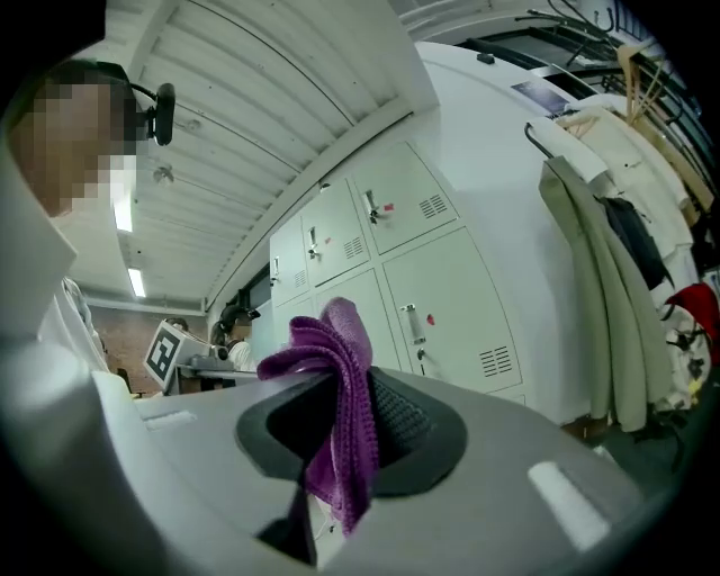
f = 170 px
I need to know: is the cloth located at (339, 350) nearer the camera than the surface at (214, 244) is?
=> Yes.
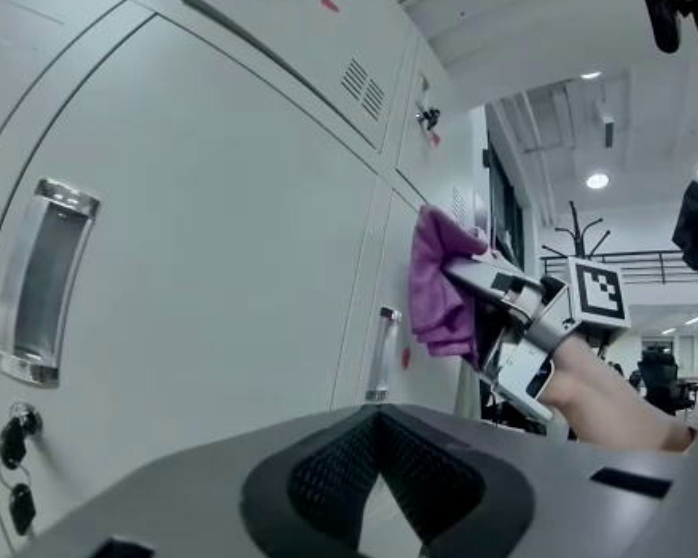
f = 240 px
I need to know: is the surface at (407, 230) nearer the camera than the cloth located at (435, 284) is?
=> No.
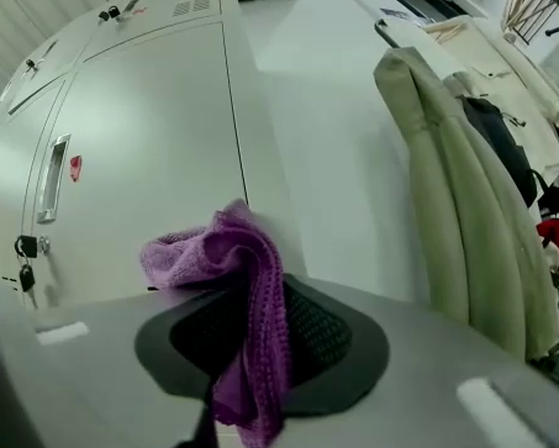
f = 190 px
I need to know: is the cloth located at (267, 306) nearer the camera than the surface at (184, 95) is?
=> Yes.
